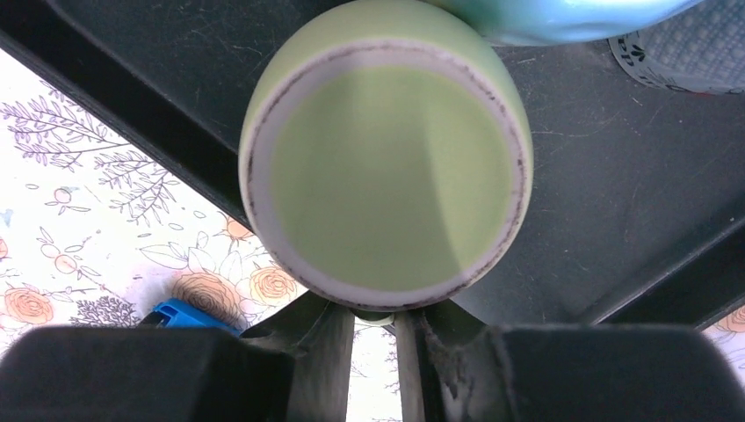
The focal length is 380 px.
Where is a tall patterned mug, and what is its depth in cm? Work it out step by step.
Position in the image: (386, 157)
Opposite edges: (239, 155), (531, 155)
Size in the image = 531 - 239 = 292 px
True size ≈ 5.8 cm
Distance from the camera = focal length × true size / size in the image = 380 × 5.8 / 292 = 7.5 cm
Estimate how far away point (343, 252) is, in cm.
8.1
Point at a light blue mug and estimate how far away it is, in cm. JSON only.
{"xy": [516, 22], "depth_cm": 7.8}
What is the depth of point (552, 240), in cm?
19.2
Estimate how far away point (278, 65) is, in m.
0.075
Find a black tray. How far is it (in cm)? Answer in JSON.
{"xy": [625, 255], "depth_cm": 19.3}
